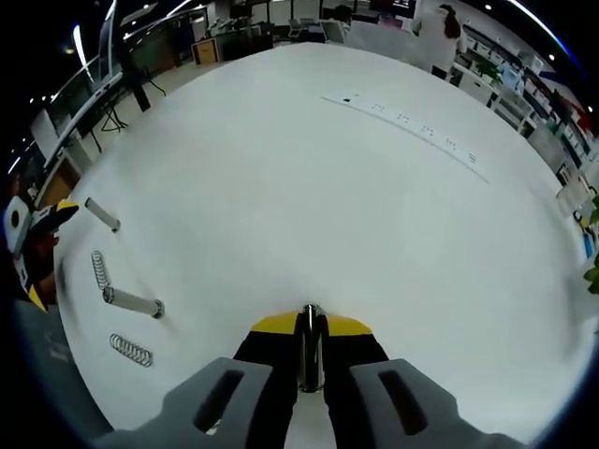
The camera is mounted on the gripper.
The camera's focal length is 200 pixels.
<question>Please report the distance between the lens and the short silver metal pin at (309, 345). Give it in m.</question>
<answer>0.104</answer>
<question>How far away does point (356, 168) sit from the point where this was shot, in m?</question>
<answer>0.189</answer>
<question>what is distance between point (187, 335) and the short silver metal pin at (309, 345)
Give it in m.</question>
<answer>0.093</answer>
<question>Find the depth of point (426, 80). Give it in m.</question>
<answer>0.404</answer>
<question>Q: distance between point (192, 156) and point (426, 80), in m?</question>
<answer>0.667</answer>
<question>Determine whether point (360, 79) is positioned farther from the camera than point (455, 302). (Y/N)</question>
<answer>Y.</answer>
